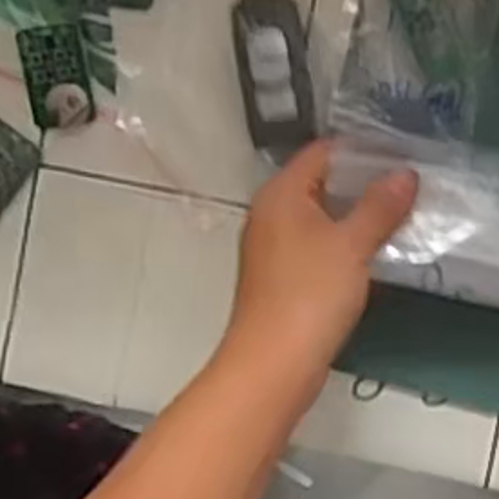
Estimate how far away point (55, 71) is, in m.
0.491
